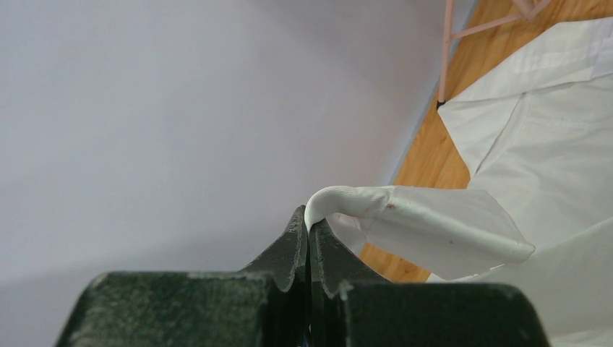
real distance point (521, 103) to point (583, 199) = 20 centimetres
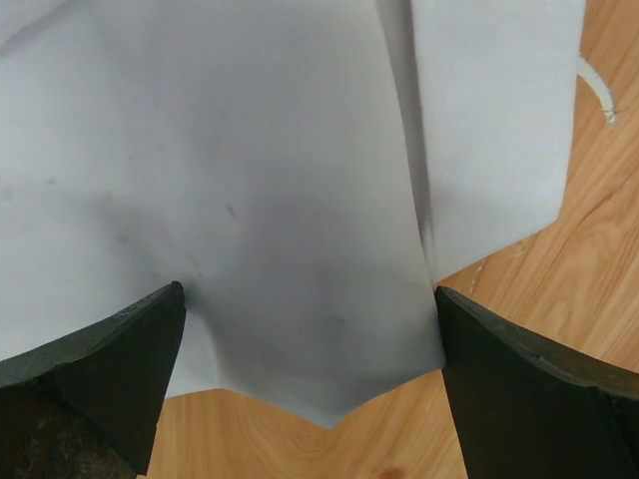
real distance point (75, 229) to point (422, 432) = 18 centimetres
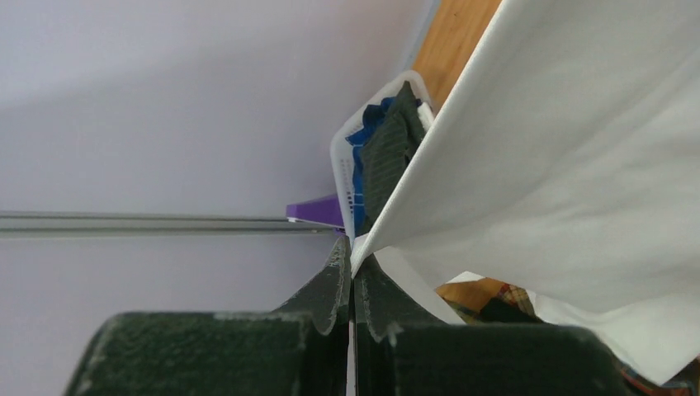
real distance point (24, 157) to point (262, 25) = 41 centimetres
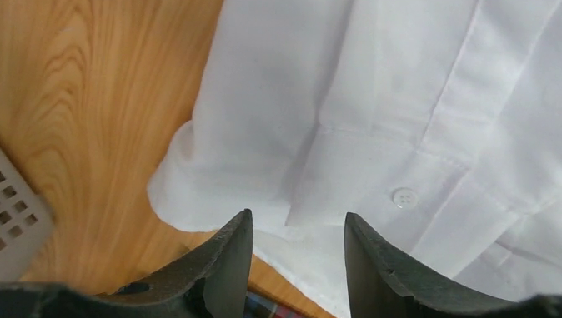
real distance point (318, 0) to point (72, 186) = 20 centimetres
